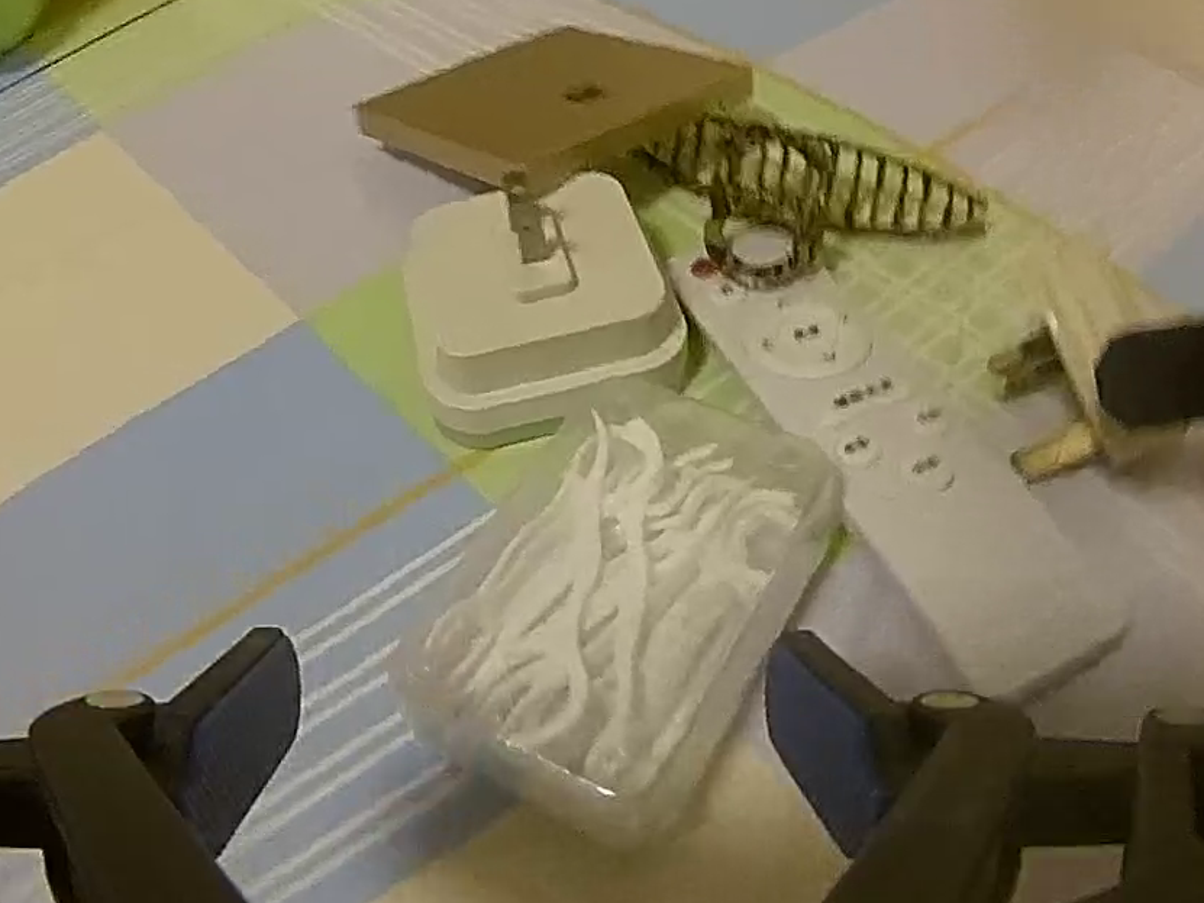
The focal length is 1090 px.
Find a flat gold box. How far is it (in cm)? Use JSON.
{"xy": [561, 105], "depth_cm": 29.3}
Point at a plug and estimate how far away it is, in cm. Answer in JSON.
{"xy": [1116, 364], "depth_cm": 18.1}
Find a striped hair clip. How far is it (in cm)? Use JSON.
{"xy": [797, 177], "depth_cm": 28.9}
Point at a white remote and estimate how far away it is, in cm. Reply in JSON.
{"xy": [899, 481], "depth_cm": 21.3}
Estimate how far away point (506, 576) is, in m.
0.200
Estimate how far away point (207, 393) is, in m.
0.274
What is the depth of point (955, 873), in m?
0.068
